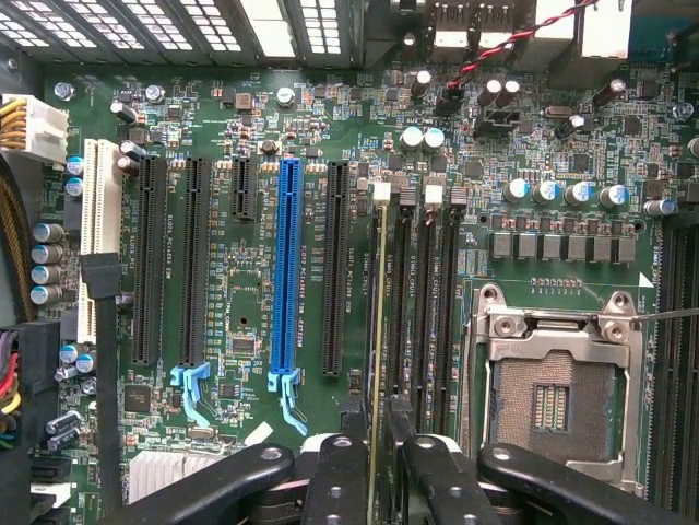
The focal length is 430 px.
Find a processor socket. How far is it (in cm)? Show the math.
Location: (552, 399)
Edges: (465, 382), (640, 393)
Apparent size = √((640 − 465)² + (393 − 382)²) = 175 px
True size ≈ 7.6 cm
Distance from the camera = focal length × true size / apparent size = 430 × 7.6 / 175 = 18.7 cm
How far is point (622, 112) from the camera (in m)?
0.184
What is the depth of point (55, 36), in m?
0.171
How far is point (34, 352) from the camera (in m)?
0.177
